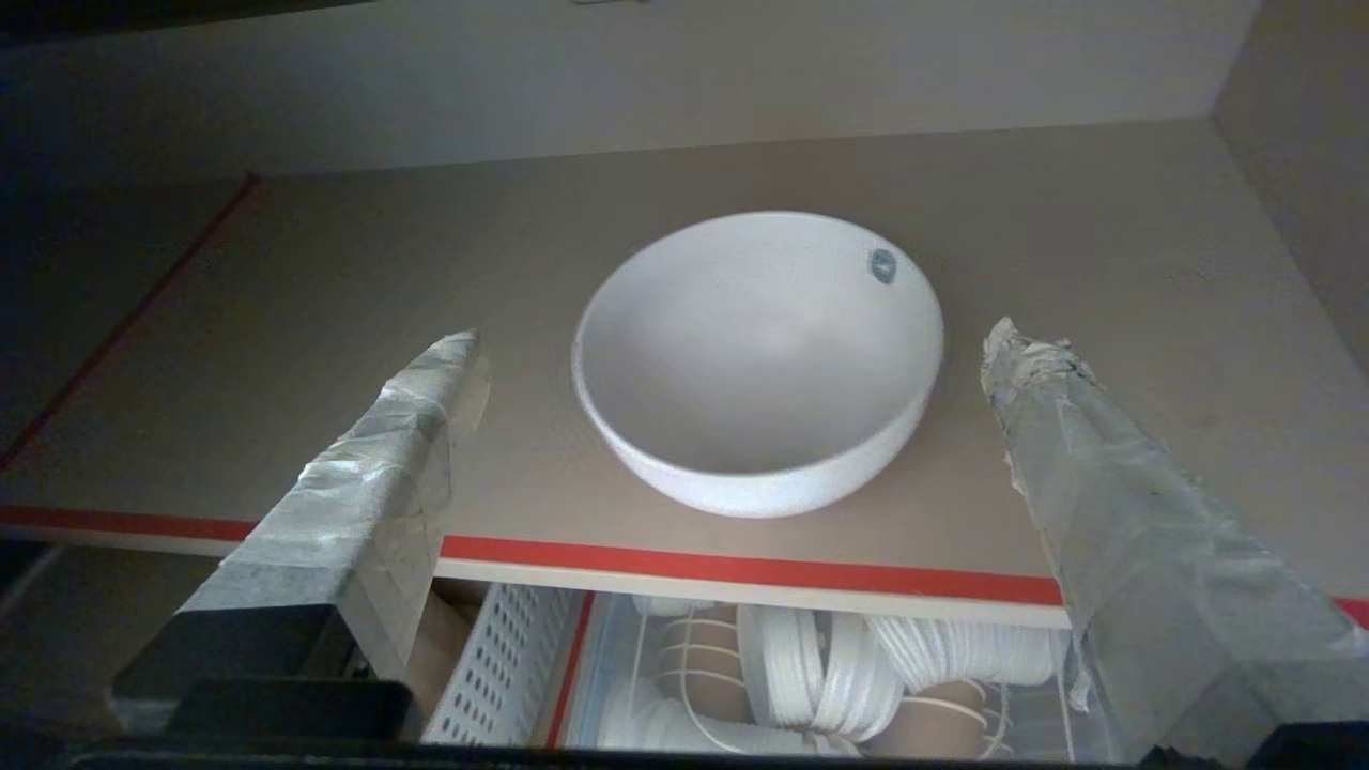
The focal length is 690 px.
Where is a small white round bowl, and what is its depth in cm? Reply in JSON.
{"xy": [758, 359], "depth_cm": 27.7}
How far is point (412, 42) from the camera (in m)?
0.388
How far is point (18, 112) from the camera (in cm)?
47.0
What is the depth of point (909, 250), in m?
0.321
